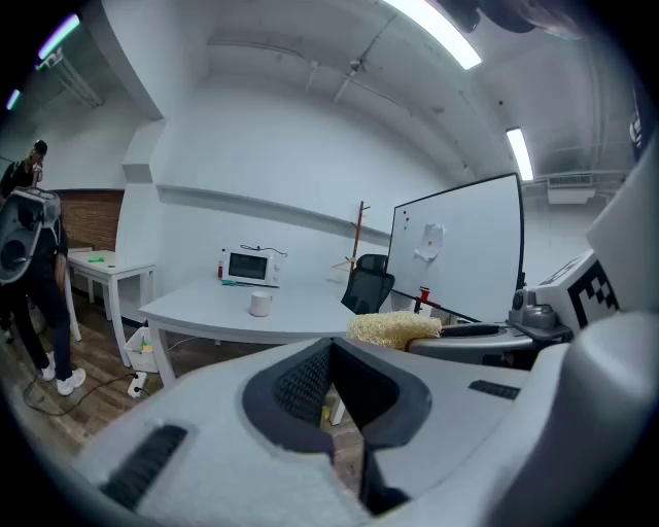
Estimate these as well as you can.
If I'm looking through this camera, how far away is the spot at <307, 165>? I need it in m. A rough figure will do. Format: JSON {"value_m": 1.40}
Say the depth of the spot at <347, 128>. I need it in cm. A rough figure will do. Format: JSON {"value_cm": 152}
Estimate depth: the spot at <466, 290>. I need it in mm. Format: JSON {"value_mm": 752}
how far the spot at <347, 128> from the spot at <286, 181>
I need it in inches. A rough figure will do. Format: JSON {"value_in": 42}
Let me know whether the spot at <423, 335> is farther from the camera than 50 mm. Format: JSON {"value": true}
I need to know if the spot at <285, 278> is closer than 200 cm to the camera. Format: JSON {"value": true}
